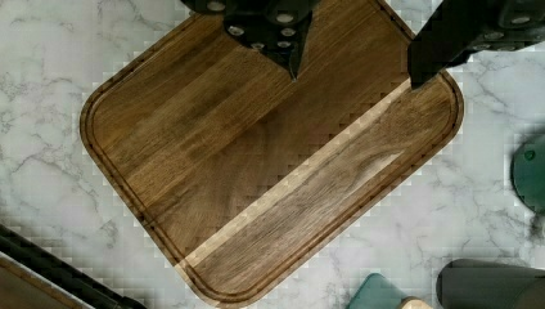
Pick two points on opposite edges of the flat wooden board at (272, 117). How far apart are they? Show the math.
Physical size ≈ 39.8 cm
Edge pixels: (140, 223), (398, 17)
Size in the image = √((398 - 140)² + (223 - 17)²) = 330 px
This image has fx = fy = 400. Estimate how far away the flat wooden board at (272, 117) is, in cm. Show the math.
Distance from the camera = focal length × physical size / size in the image = 400 × 39.8 / 330 = 48.2 cm
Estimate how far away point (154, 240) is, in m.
0.457
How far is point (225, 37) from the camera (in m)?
0.488
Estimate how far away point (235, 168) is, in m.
0.467
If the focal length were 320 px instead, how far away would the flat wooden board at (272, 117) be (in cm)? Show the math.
Distance from the camera = focal length × physical size / size in the image = 320 × 39.8 / 330 = 38.6 cm
